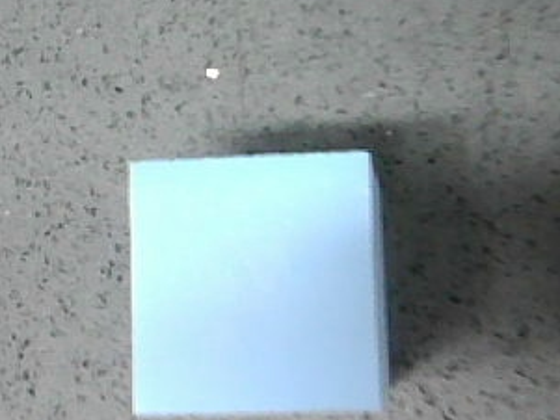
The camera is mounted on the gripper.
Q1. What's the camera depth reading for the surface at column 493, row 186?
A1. 0.271 metres

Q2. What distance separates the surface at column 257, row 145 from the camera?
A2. 0.285 metres

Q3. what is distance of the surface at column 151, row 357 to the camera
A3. 0.221 metres

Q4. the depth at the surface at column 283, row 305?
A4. 0.218 metres

